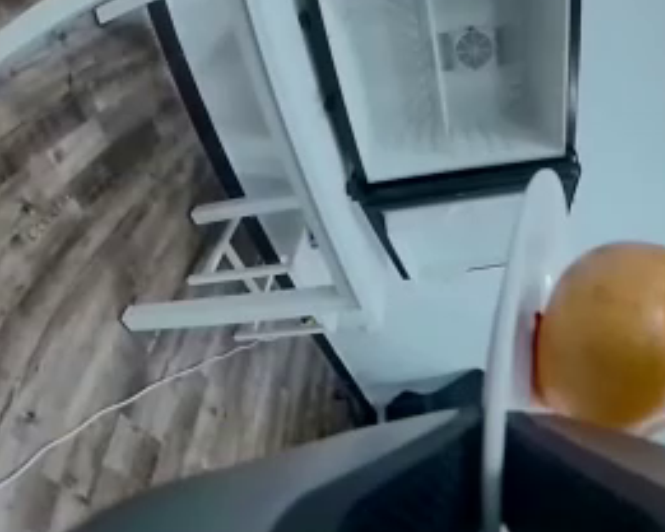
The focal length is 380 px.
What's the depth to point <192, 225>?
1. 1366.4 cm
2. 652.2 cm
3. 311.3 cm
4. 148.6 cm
4.
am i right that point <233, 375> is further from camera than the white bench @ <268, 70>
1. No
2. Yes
2.
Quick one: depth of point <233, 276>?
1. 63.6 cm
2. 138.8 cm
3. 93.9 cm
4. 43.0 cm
2.
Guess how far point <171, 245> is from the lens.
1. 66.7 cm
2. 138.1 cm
2.
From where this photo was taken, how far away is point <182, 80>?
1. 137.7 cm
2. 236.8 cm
1.
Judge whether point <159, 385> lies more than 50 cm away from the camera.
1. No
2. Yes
2.
